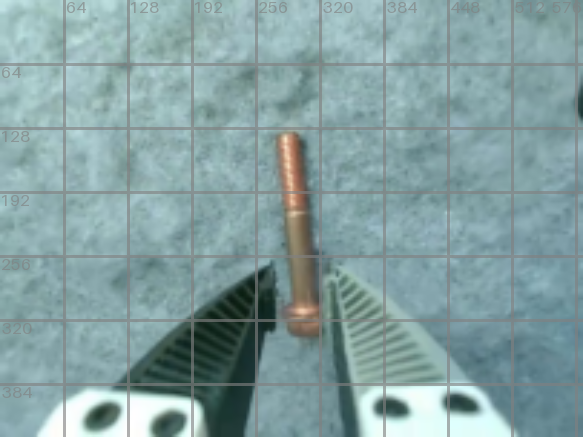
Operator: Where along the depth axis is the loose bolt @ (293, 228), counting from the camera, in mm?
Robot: 149 mm
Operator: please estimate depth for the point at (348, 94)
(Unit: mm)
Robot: 151 mm
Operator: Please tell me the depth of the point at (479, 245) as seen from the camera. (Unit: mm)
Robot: 158 mm
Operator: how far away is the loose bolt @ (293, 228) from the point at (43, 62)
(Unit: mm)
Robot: 110 mm
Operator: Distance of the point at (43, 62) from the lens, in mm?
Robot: 150 mm
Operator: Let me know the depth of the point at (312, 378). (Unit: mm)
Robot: 164 mm
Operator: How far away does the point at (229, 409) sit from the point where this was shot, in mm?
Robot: 85 mm
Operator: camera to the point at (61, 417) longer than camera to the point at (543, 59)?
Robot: No
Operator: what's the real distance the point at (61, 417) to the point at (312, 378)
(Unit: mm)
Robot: 110 mm
